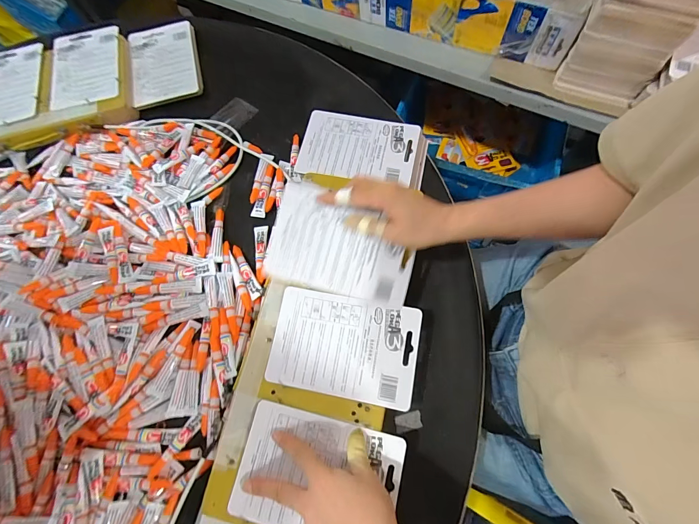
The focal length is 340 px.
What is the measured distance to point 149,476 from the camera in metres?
0.390

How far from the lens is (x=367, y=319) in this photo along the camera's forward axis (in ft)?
1.295

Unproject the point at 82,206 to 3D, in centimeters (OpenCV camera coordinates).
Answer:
(-40.3, -8.4, 51.5)

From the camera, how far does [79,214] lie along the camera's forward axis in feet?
1.646

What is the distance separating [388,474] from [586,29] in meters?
0.600

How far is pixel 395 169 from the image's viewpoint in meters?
0.474

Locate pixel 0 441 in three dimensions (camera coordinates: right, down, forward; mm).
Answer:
(-411, 211, 402)

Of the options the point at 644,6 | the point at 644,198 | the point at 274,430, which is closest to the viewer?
the point at 644,198

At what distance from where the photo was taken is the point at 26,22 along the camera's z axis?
153.6 centimetres

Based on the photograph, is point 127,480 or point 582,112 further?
point 582,112

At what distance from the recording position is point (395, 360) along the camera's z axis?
380 mm

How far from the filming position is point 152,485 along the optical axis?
0.385 meters

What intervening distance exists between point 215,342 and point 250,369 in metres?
0.063

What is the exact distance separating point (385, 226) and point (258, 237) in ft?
0.676

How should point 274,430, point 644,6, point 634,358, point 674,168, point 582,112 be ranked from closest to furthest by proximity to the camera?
1. point 634,358
2. point 674,168
3. point 274,430
4. point 644,6
5. point 582,112

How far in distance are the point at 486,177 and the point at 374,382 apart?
51.0 centimetres

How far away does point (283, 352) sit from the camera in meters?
0.396

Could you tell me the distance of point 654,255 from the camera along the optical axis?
0.189 meters

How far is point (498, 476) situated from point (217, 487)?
0.344 meters

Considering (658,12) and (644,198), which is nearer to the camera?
(644,198)

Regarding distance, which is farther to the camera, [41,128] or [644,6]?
[41,128]

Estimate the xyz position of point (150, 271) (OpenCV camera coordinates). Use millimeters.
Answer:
(-273, 13, 469)

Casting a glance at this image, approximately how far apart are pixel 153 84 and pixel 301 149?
313 millimetres
